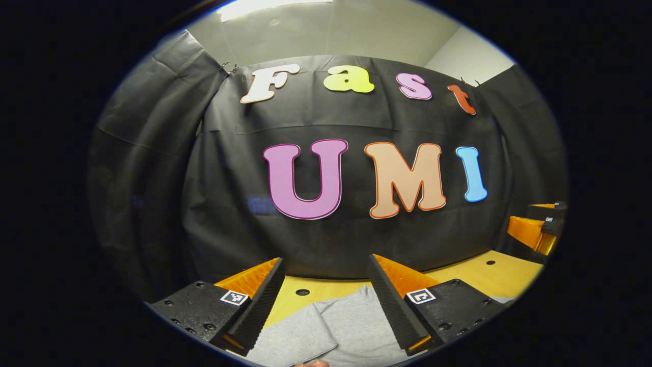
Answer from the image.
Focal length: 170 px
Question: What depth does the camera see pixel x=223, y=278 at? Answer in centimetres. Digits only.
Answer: 50.7

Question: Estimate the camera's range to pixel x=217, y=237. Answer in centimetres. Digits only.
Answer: 53.8

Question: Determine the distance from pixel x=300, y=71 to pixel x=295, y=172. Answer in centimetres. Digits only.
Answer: 64.0

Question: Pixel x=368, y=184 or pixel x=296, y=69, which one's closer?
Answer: pixel x=368, y=184

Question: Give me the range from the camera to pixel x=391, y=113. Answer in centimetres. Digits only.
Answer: 60.4

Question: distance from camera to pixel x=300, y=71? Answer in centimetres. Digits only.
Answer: 66.1

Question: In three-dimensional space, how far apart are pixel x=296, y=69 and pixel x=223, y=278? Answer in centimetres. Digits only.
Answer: 123.7

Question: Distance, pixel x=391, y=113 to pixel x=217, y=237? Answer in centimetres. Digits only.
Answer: 95.0

